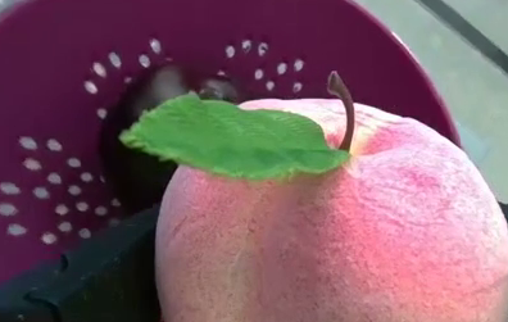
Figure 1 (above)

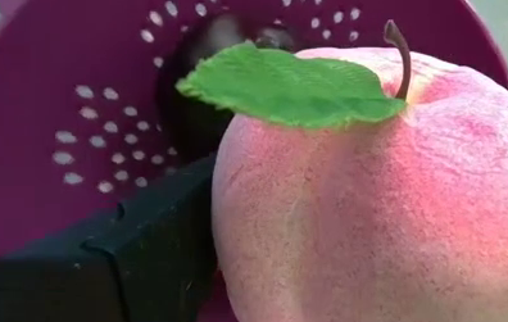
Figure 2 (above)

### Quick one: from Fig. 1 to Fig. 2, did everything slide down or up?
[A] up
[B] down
A

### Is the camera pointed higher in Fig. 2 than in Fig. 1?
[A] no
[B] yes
A

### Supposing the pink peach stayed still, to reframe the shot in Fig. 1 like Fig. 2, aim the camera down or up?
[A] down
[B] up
A

